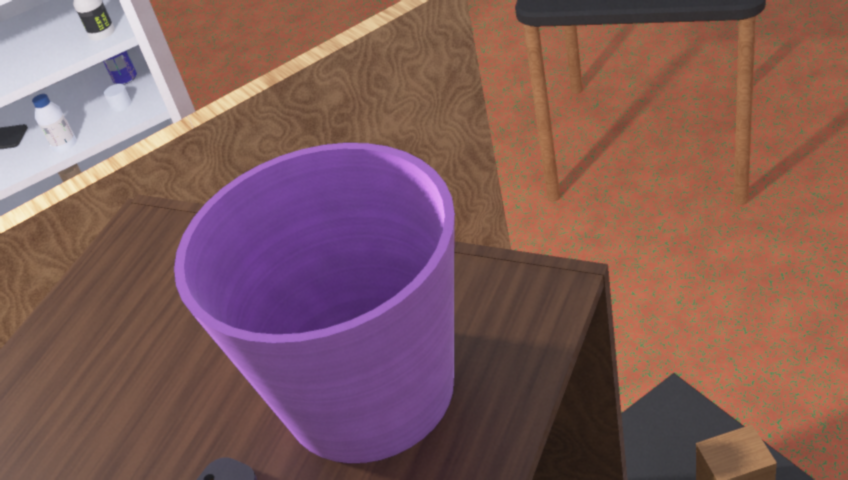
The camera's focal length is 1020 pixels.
What's the camera depth reading for the cup seen at (326, 272)? Report lengths in m. Answer in JSON.
=> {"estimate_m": 0.367}
Say how much deeper the surface at (480, 5) sits than the surface at (482, 291). Report lengths in m. Answer in JSON.
=> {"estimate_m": 2.397}
I need to know which is nearer the camera, the surface at (475, 166) or the surface at (743, 90). Answer in JSON.
=> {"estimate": "surface at (475, 166)"}
Tell me the distance from the camera to the surface at (741, 413). Report lengths in m. Answer in JSON.
=> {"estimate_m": 1.690}
The surface at (442, 416) or the surface at (254, 160), farther from camera? Answer in JSON.
=> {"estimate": "surface at (254, 160)"}
I want to know how far the cup seen at (326, 272) is from the surface at (480, 5). Report lengths in m. Answer in JSON.
=> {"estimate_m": 2.513}
